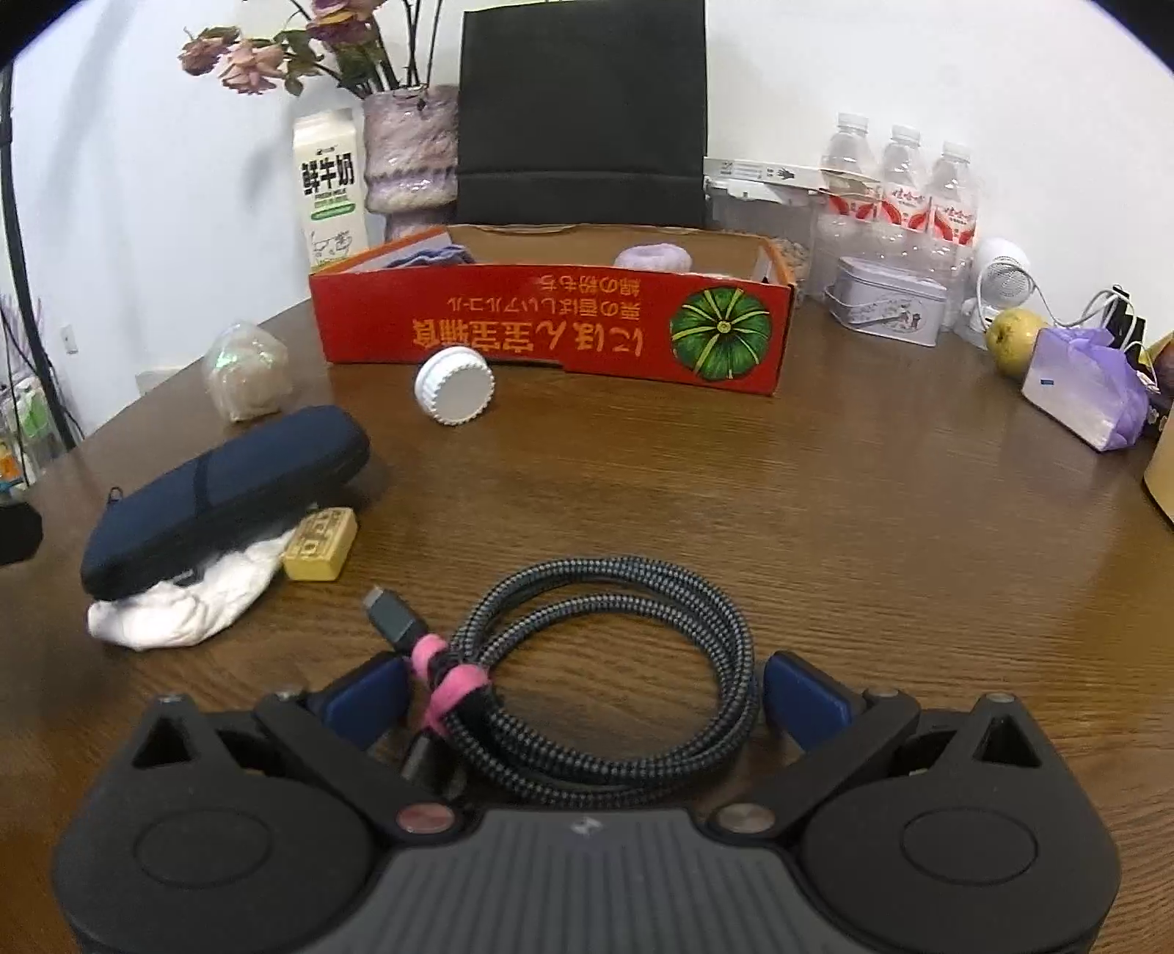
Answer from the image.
With x growing to the right, is centre_x minus the tin at (x=888, y=309)'s x less than zero? -> Yes.
For someone standing across from the camera and looking straight back at it, is the pear at (x=1012, y=332) to the left or right of the yellow block at (x=321, y=545)? -> Left.
Scanning this photo from top to bottom, which of the white bottle cap at (x=453, y=386) or the yellow block at (x=321, y=545) do you reach last? -> The yellow block.
To set a block down between the pear at (x=1012, y=332) and the yellow block at (x=321, y=545) in the image, which side of the yellow block at (x=321, y=545) should it go on, left or right? -> Right.
